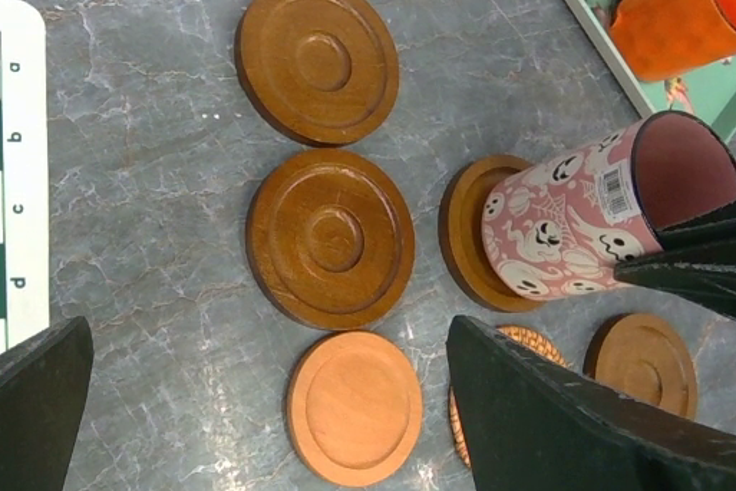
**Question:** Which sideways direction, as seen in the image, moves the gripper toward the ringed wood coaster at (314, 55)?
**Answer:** right

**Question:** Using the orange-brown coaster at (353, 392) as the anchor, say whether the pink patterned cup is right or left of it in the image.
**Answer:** right

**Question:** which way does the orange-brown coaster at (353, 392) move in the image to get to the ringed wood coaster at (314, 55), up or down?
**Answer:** up

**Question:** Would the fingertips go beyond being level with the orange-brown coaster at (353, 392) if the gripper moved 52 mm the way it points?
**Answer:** no

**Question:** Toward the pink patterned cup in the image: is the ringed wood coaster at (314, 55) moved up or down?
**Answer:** down

